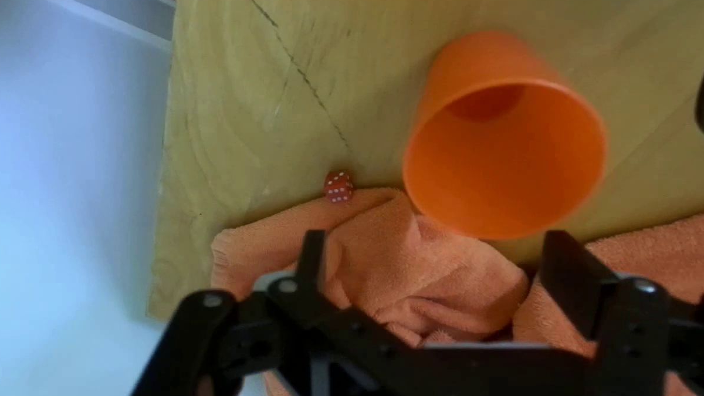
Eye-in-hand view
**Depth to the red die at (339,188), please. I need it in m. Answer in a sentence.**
The depth of the red die at (339,188) is 0.278 m.

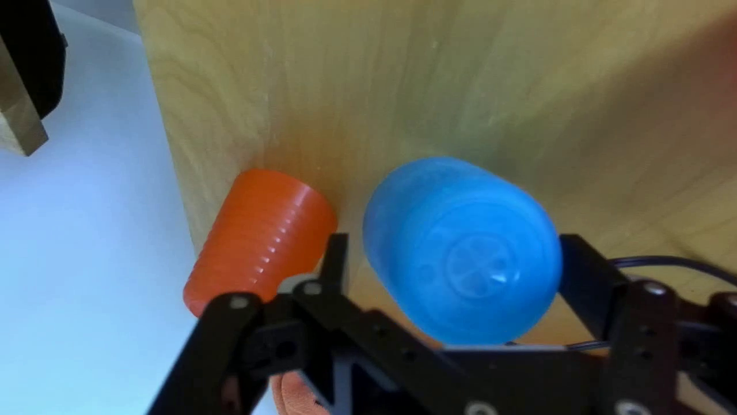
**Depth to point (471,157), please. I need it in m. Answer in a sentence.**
The depth of point (471,157) is 0.214 m.

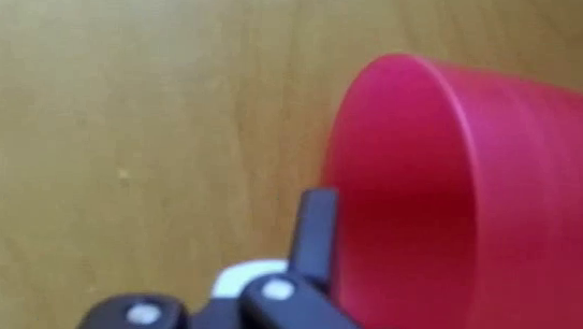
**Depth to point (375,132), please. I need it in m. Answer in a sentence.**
The depth of point (375,132) is 0.192 m.

